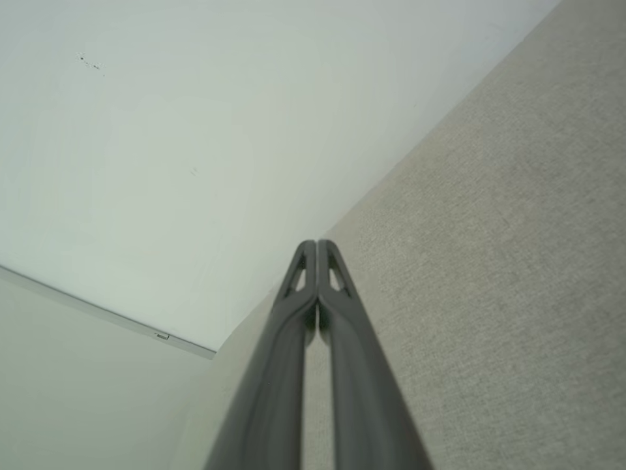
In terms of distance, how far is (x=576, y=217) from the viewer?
0.19 metres

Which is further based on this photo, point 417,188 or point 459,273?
point 417,188

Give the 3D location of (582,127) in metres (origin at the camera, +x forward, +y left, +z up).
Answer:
(0.214, -0.187, 0.074)

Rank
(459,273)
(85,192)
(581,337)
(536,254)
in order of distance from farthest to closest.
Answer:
1. (85,192)
2. (459,273)
3. (536,254)
4. (581,337)

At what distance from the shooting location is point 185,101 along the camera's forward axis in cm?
60.8

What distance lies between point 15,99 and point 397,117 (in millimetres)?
787

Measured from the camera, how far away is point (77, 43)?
22.25 inches

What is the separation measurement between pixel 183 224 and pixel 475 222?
2.297ft

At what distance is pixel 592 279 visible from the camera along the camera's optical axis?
0.17 meters

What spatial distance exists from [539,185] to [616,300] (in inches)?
3.78

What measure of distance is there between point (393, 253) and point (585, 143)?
174mm

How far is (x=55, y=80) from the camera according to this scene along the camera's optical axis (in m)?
0.61

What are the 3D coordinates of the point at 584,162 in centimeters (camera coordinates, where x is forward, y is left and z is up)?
(20.0, -17.5, 4.7)

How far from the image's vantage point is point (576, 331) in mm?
160

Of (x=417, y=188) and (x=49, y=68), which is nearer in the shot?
(x=417, y=188)

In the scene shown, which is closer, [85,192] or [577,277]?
[577,277]

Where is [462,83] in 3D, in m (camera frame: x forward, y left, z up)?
(0.545, -0.259, 0.264)

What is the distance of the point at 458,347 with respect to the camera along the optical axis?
211mm

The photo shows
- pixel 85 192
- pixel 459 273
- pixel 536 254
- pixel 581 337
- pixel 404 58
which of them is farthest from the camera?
pixel 85 192

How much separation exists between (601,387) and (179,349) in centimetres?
122.2

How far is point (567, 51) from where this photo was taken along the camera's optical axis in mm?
266

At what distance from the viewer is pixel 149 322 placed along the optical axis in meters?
1.08

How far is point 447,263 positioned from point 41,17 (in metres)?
0.78
